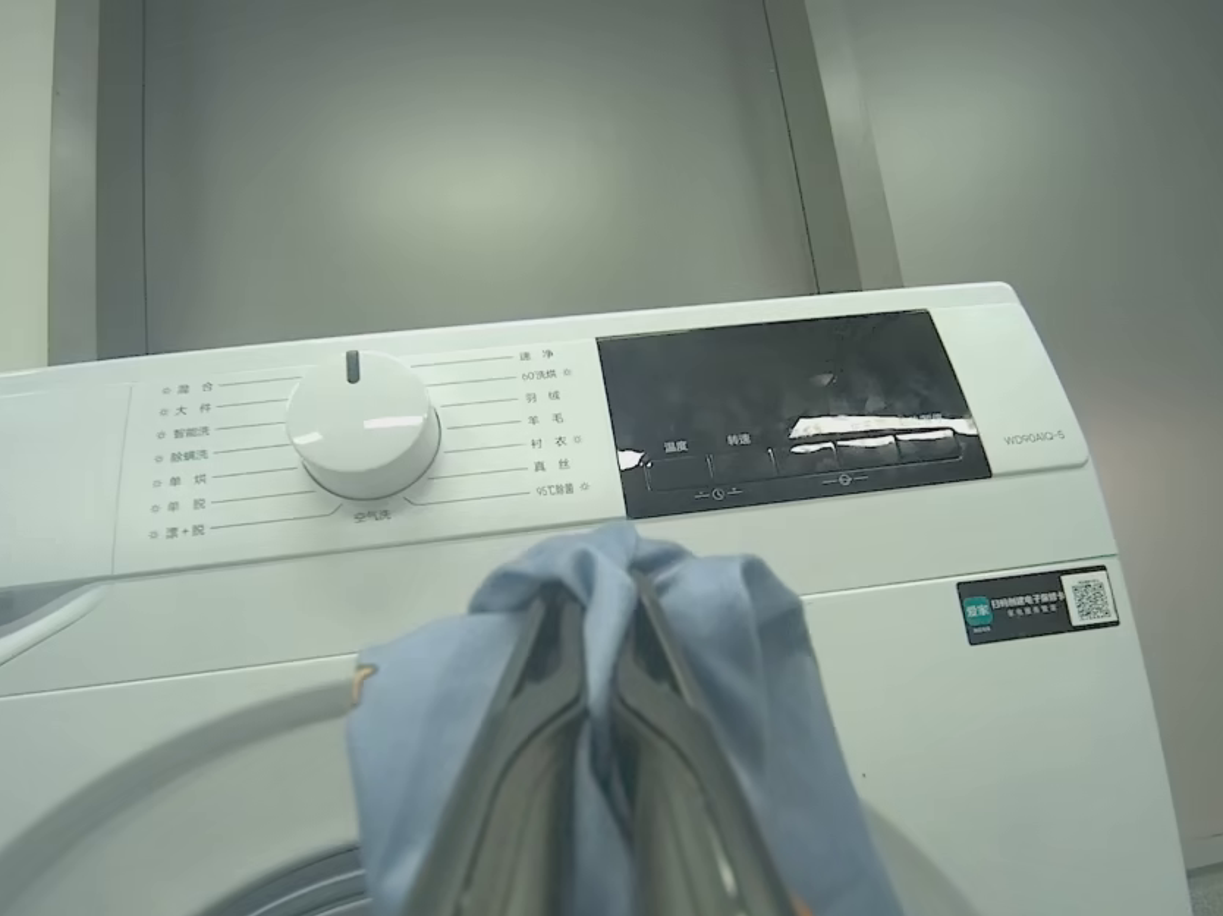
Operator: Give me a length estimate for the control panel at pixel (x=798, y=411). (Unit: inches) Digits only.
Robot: 6.2
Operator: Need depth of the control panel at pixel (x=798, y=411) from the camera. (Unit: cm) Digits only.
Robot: 30.6
